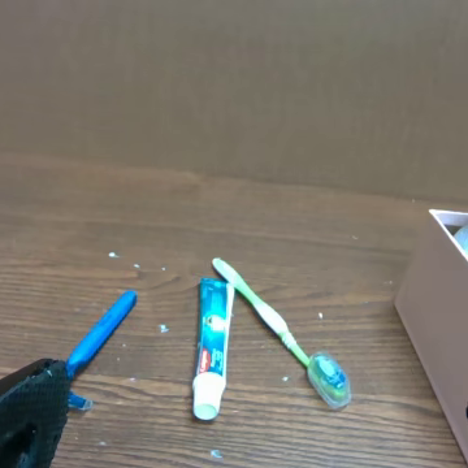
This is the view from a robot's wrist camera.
lateral correction for the green toothbrush - right
the green toothbrush ahead of fingertips along the tool axis - 15 centimeters
